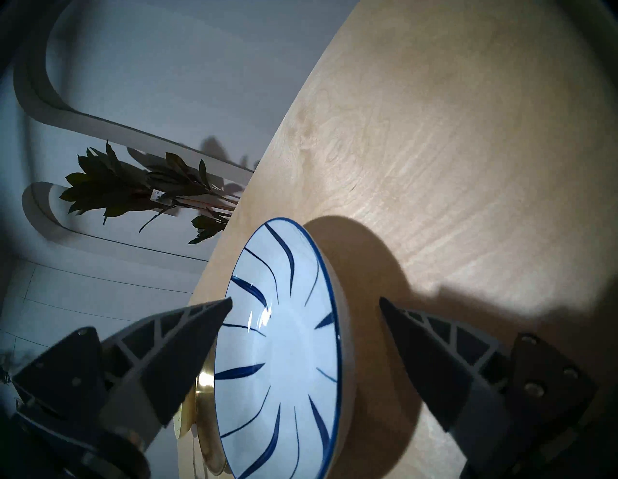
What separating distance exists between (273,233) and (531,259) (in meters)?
0.161

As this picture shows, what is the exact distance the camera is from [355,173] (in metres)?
0.170

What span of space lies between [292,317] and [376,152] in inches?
5.35

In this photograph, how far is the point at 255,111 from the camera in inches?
55.68

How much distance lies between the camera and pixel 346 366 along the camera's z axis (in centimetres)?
9.1

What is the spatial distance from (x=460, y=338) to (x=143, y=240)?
264.4 cm

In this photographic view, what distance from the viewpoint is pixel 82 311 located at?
1.893 meters

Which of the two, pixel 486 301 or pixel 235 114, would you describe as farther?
pixel 235 114

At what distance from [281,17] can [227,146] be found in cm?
88.4

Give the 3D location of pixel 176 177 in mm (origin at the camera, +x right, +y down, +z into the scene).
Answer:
(-812, -396, 1413)

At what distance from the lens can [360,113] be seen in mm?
180

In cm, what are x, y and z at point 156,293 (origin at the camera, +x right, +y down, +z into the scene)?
(-163.4, 58.2, 242.6)

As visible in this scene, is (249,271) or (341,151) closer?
(341,151)

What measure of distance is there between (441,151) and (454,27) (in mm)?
88

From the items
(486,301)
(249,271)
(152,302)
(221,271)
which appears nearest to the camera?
(486,301)

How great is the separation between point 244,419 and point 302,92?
38.0 centimetres

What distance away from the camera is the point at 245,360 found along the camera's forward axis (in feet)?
0.749

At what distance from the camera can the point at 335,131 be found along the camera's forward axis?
206 millimetres

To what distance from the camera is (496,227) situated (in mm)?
85

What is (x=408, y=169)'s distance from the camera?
0.423ft

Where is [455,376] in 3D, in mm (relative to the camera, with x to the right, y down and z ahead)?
(43, 39, 61)

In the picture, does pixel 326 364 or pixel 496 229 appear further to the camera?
pixel 326 364

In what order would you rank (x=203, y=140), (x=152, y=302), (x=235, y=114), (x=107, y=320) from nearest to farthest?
1. (x=235, y=114)
2. (x=203, y=140)
3. (x=107, y=320)
4. (x=152, y=302)
